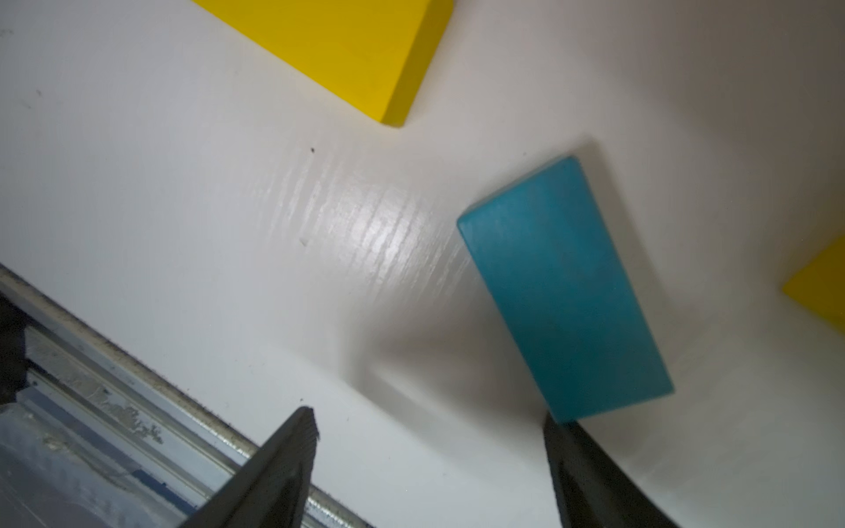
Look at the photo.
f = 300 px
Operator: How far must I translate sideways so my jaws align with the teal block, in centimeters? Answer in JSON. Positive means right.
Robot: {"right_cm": 3.5}
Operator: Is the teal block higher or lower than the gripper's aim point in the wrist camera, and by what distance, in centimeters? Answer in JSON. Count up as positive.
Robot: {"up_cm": 4.8}
